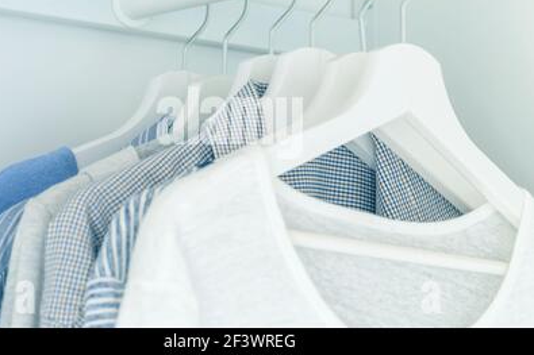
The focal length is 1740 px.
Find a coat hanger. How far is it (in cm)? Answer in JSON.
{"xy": [145, 107], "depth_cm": 231.6}
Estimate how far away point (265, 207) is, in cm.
183.9
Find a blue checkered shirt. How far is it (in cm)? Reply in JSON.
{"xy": [116, 189], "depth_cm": 194.1}
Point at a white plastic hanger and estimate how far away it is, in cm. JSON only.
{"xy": [414, 137], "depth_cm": 208.5}
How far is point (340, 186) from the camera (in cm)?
215.7
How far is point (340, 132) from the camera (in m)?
1.962
